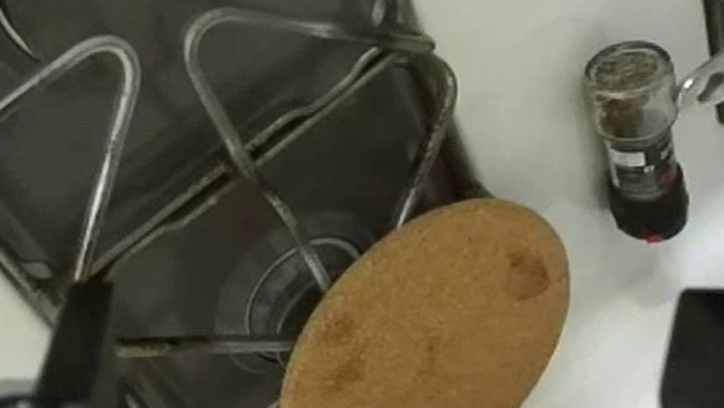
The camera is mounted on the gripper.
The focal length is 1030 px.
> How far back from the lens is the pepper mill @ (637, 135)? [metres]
Roughly 0.572m
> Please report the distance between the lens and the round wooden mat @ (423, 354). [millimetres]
Roughly 534mm
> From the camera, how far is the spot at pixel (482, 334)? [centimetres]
Roughly 55.4cm
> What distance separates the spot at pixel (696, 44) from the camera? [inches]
Roughly 24.4in
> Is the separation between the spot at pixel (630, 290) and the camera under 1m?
Yes
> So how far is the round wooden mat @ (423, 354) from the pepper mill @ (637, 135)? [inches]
Roughly 6.4in
